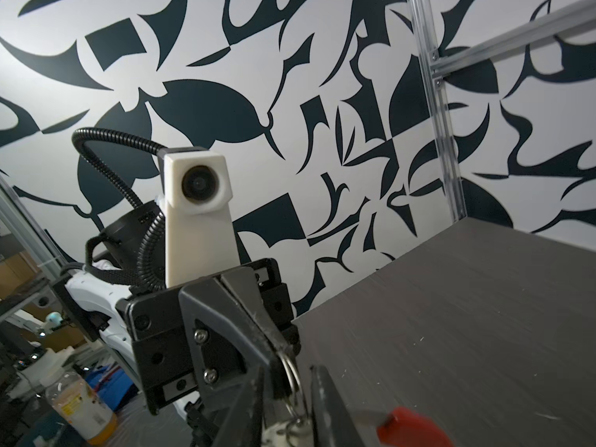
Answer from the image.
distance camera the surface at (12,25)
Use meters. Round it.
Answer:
Roughly 0.48 m.
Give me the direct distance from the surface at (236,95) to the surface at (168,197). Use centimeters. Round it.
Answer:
Roughly 55 cm.
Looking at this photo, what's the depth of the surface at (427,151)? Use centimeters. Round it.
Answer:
Roughly 79 cm.
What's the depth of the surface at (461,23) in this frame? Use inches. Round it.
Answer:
Roughly 24 in.
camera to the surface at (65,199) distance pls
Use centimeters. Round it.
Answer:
Roughly 56 cm.
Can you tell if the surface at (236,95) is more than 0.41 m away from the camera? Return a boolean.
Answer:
True
